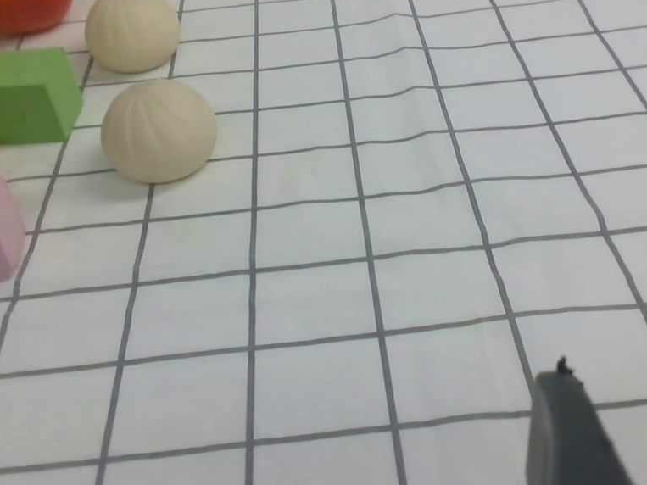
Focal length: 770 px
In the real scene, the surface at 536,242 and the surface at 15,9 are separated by 13.3 inches, point to point.
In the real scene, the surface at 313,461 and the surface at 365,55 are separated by 10.0 inches, point to point.
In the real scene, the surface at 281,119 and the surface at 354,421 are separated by 7.3 inches, point to point.
